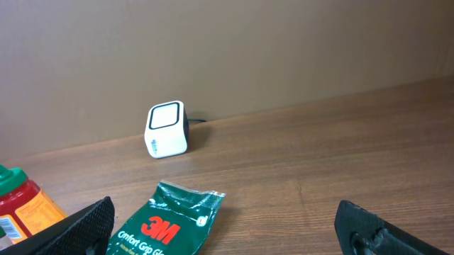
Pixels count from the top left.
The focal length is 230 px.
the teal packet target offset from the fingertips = Left by 80mm, down by 184mm, forward by 151mm
